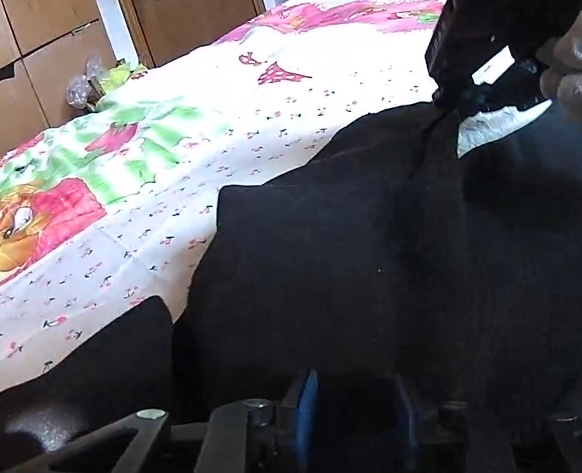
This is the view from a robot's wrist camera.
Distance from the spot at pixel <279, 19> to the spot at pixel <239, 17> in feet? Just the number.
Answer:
6.3
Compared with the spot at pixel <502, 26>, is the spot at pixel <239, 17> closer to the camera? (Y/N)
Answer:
N
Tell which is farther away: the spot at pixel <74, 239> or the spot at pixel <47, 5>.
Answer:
spot at pixel <47, 5>
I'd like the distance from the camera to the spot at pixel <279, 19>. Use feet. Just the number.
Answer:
4.2
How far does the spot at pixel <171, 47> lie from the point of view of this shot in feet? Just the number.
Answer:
9.0
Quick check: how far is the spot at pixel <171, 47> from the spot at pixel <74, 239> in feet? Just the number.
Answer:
8.6
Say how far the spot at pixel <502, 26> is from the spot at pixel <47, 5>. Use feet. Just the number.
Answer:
7.2
